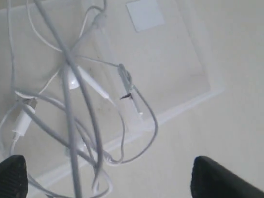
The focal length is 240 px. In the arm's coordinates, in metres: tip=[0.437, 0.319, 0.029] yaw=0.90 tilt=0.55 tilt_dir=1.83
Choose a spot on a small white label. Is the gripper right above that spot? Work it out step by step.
Small white label: at (144, 13)
Going straight down, the gripper lands at: (82, 158)
Error right in the picture ≈ 0.054 m
Error up in the picture ≈ 0.122 m
Picture right, in the arm's axes = (cos(yaw), sin(yaw)) = (cos(0.90), sin(0.90)) = (0.622, 0.783)
Picture up, in the arm's axes = (-sin(yaw), cos(yaw)) = (-0.783, 0.622)
Move = error right * picture right + error up * picture up = 0.054 * (0.622, 0.783) + 0.122 * (-0.783, 0.622) = (-0.062, 0.118) m
Target = tip + move = (0.437, 0.319) + (-0.062, 0.118) = (0.375, 0.437) m
Length of the move = sqrt((-0.062)^2 + 0.118^2) = 0.133 m
Lined up (within 0.02 m)? 0.133 >= 0.02, so no
